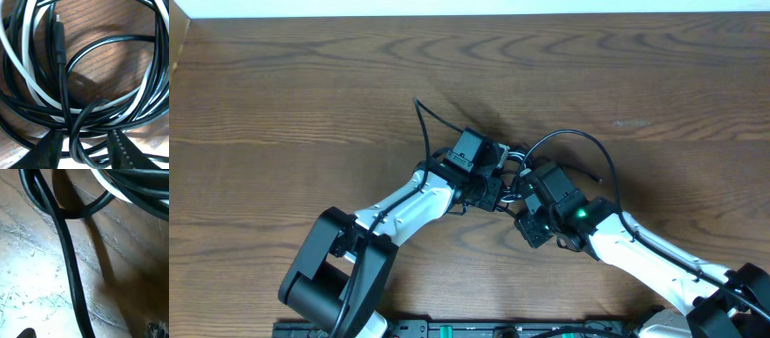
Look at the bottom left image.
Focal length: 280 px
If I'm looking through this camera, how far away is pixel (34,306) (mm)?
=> About 132 millimeters from the camera.
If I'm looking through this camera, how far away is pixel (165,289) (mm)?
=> About 119 millimeters from the camera.
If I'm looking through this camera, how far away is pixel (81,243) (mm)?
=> About 125 millimeters from the camera.
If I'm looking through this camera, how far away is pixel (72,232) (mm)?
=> About 125 millimeters from the camera.
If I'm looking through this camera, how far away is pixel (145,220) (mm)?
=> About 118 millimeters from the camera.
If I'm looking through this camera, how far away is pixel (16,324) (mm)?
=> About 135 millimeters from the camera.
